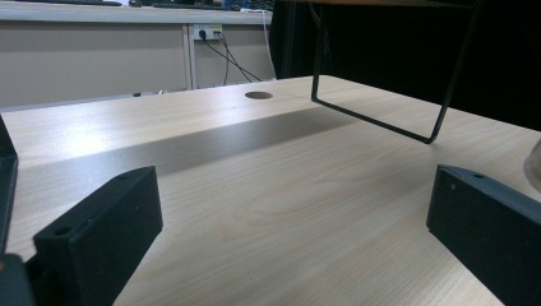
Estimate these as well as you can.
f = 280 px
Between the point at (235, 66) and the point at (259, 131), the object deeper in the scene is the point at (235, 66).
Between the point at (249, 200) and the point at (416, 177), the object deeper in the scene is the point at (416, 177).
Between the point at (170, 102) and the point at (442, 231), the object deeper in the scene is the point at (170, 102).
